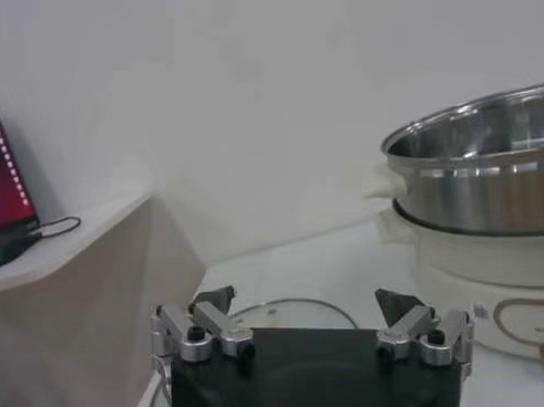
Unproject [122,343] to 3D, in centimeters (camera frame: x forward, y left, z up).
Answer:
(94.8, 38.1, -35.8)

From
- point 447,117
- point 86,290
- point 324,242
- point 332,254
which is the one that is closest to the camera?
point 447,117

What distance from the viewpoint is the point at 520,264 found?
1.009 ft

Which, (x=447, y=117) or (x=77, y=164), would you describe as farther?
(x=77, y=164)

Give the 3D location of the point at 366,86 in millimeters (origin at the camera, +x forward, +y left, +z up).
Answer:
(687, -181, 223)

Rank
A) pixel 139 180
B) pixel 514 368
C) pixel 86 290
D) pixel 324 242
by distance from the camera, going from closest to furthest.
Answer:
pixel 514 368, pixel 324 242, pixel 139 180, pixel 86 290

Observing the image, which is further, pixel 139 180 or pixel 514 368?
pixel 139 180

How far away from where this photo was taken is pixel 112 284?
2.929 ft

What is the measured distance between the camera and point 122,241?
2.793ft

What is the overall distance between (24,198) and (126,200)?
0.755ft

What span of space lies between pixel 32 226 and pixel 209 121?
44.5 centimetres

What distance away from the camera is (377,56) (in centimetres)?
66.8

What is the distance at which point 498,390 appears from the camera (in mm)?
338

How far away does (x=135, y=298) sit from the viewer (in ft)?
2.949

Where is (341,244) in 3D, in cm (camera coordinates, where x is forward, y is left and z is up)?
(70.9, -13.8, -8.1)

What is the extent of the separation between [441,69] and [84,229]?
691mm

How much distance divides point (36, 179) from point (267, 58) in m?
0.575

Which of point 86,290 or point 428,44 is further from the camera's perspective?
point 86,290

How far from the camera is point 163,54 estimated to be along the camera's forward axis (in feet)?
2.344

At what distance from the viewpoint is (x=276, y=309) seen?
58.9cm

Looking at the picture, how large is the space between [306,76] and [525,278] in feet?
1.701

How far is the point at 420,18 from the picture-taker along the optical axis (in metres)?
0.637

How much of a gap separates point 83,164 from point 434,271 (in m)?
0.732
